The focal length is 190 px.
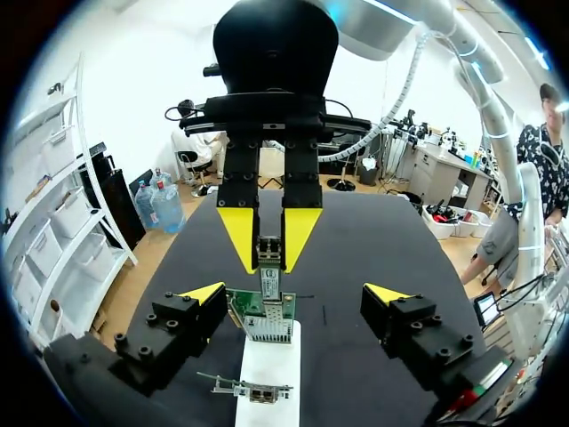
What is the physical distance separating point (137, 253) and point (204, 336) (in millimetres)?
1852

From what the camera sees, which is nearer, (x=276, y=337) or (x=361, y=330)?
(x=276, y=337)

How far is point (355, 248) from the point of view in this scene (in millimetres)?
394

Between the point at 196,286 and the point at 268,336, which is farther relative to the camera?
the point at 196,286

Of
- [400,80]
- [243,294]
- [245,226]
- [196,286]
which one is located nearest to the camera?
[245,226]

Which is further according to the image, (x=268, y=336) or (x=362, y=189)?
(x=362, y=189)

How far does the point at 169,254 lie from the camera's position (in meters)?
0.357

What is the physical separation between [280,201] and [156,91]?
2.526m

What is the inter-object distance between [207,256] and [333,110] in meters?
2.681

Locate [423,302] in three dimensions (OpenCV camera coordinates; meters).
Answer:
(0.064, 0.042, 0.068)

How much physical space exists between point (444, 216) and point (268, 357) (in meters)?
1.981

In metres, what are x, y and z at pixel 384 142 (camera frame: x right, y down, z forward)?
(1.234, -1.011, 2.173)

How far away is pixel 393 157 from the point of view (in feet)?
7.668

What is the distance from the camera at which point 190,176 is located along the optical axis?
7.577 feet

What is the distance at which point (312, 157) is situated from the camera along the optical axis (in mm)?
110

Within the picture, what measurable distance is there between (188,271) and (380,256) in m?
0.407

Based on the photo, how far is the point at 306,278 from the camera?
0.332 meters

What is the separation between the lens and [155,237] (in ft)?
4.763

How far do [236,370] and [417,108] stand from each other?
3.384 metres

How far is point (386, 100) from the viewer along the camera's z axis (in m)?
2.181

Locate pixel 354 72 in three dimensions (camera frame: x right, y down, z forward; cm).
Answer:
(88.8, -210.8, 200.9)

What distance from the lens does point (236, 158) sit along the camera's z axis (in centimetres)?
10.7

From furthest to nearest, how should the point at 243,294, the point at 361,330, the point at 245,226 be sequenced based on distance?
the point at 361,330, the point at 243,294, the point at 245,226
